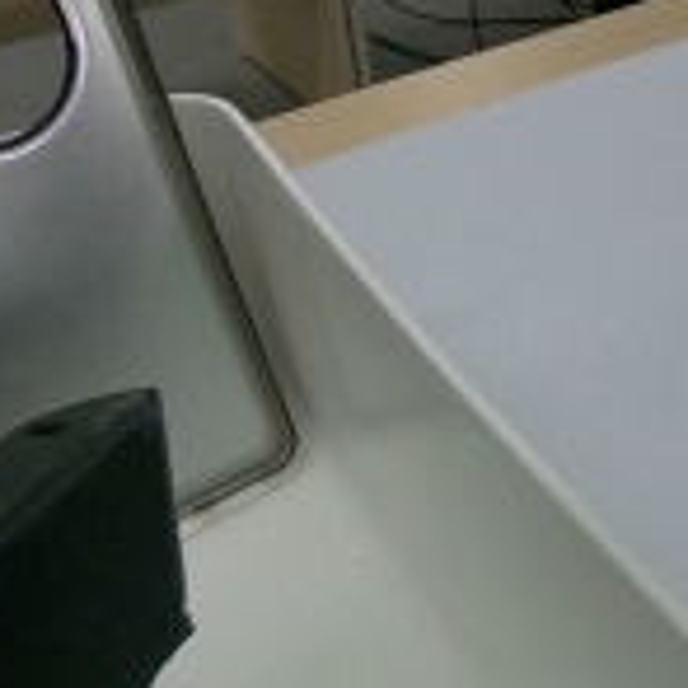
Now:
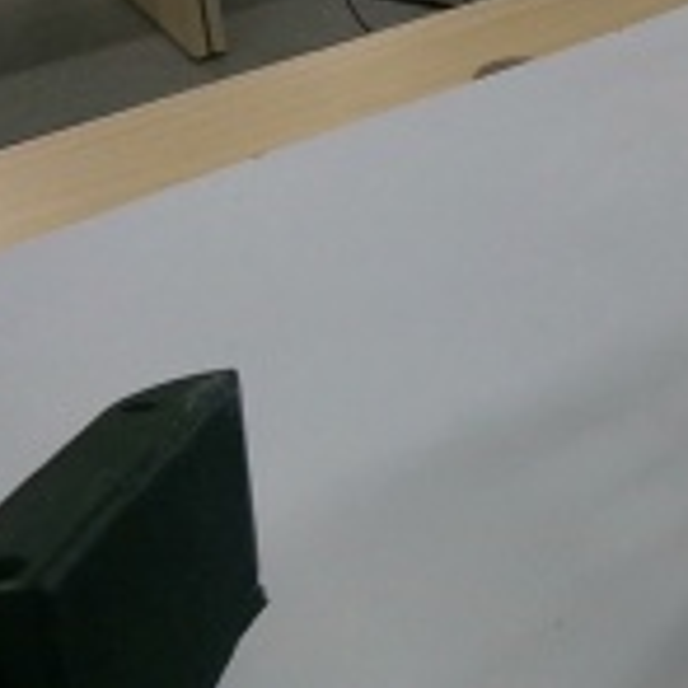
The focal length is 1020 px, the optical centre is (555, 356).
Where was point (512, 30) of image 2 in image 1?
[682, 19]
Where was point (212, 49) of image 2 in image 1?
hidden
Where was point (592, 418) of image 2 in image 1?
out of view
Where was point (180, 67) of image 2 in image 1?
hidden
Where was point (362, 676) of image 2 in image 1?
[622, 453]
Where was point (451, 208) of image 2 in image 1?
[651, 135]
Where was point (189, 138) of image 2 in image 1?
[409, 108]
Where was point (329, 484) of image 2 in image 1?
[574, 325]
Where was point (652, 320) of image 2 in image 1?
out of view
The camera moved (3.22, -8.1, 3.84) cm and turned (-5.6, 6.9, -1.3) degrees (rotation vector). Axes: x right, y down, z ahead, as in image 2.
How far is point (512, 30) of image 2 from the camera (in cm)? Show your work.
Same point in image 1: (682, 19)
Lens distortion: small
With the camera's turn undone = (682, 19) rotated by (5.6, -6.9, 1.3) degrees = (570, -91)
Shift in y = -91 − 30 = -121 px
Pixels from centre = -91 − 356 = -447 px
Depth = (focal length × move down − pixels from centre × move ahead) / shift = (1020 × (-8.1) − (-447) × 3.84) / (-121) = (-8262 − (-1716.48)) / (-121) = -6545.52 / (-121) = 54.1 cm
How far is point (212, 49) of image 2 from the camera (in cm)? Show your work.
Same point in image 1: hidden, so can't triangulate
Estimated depth ≈ 174.1 cm
